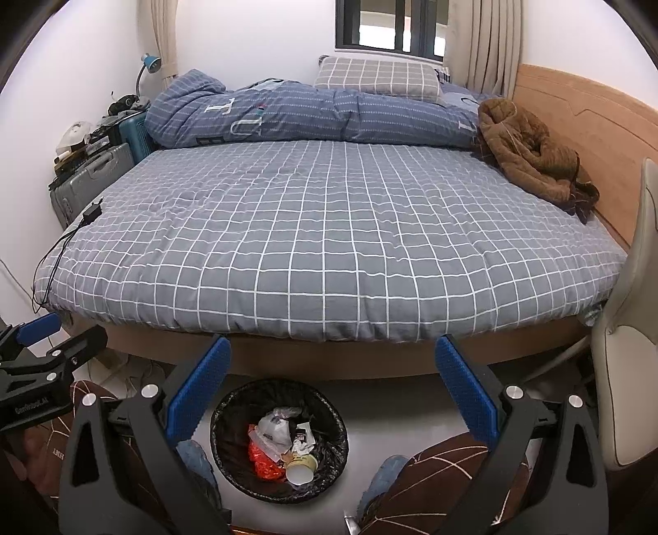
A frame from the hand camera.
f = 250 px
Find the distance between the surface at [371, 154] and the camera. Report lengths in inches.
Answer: 33.4 in
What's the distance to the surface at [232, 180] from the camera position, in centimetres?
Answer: 63.6 cm
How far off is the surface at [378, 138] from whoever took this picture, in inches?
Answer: 37.1 in
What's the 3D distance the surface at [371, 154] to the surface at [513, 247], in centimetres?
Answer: 61.2 cm
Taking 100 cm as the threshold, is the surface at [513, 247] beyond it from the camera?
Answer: No
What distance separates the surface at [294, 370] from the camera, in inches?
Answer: 18.9 in
